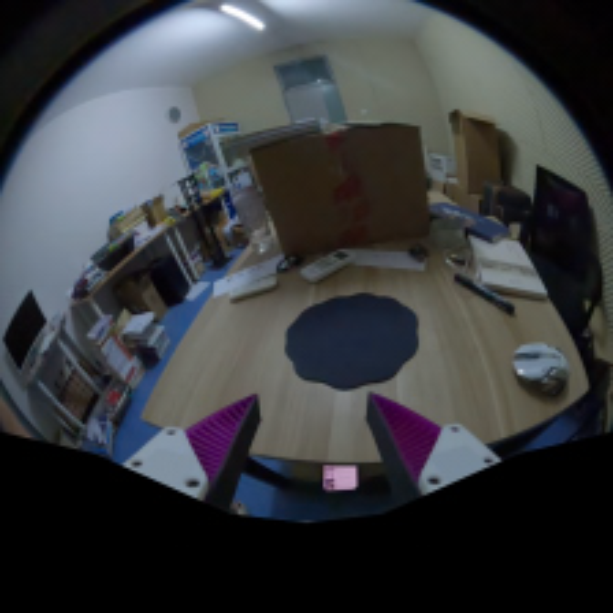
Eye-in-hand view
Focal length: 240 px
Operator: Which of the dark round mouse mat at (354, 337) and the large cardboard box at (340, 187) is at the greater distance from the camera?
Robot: Of the dark round mouse mat at (354, 337) and the large cardboard box at (340, 187), the more distant from the viewpoint is the large cardboard box.
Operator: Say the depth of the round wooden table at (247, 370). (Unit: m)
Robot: The camera is separated from the round wooden table at (247, 370) by 0.368m.
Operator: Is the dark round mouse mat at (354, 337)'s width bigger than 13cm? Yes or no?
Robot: yes
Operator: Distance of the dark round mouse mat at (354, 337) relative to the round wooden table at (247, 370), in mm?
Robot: The straight-line distance between the round wooden table at (247, 370) and the dark round mouse mat at (354, 337) is 178mm.
